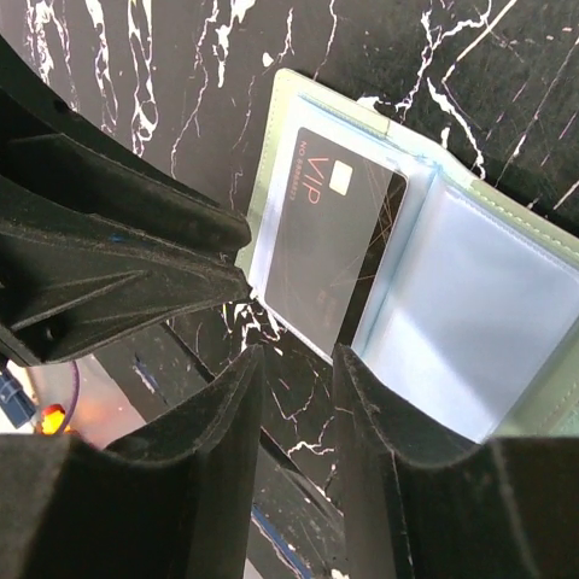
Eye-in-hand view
If the dark grey credit card were picked up and set down at the card holder @ column 492, row 320, it would have traveled across the image to the right.
The way the dark grey credit card must go, vertically in the frame, to land at the card holder @ column 492, row 320 is down.
